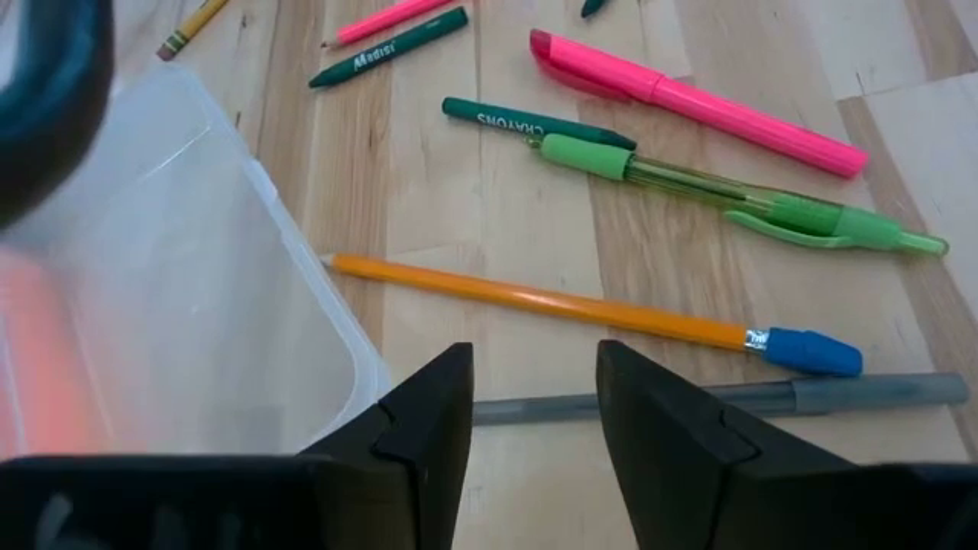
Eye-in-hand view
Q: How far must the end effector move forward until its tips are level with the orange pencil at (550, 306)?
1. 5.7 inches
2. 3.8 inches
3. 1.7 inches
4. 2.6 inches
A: 4
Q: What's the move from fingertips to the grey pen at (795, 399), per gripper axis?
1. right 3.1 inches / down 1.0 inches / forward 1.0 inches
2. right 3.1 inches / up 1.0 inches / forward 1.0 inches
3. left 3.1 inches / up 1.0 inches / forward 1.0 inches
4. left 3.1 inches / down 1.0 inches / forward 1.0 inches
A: 1
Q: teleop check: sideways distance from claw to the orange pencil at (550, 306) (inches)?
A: right 0.4 inches
